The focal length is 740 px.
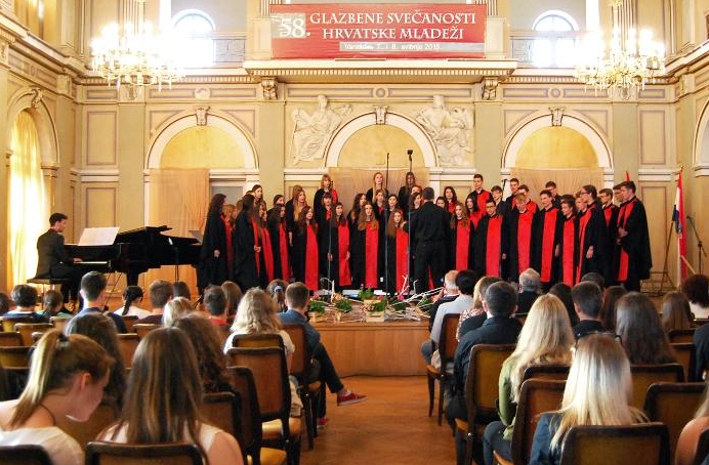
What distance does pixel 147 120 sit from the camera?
13934 mm

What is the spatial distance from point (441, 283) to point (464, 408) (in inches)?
271

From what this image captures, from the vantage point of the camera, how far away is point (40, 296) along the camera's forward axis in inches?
435

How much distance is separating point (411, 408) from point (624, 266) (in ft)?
16.5

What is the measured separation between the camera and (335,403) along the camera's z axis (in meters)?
6.62

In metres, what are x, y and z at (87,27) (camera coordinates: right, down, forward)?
(-4.99, -3.84, 13.83)

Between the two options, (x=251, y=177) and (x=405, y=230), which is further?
(x=251, y=177)

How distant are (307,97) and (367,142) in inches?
55.9

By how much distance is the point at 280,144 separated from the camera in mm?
13862

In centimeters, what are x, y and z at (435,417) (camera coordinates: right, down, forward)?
(66, 150, 599)

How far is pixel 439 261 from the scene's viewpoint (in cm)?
1112

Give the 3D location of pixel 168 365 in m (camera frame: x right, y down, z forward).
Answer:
(-0.52, 0.37, 2.09)

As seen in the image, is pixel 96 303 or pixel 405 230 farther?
pixel 405 230

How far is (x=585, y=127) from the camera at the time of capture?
13985mm

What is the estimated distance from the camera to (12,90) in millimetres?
11490

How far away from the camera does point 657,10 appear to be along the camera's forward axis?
45.8 ft

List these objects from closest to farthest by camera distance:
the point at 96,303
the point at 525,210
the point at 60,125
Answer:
the point at 96,303 → the point at 525,210 → the point at 60,125

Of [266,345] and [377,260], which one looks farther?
[377,260]

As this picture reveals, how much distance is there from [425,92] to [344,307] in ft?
22.0

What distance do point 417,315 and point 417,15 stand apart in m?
6.69

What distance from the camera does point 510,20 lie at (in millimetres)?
17256

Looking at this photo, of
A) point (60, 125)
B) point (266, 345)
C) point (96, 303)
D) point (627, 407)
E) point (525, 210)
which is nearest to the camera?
point (627, 407)

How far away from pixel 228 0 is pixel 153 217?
5951mm
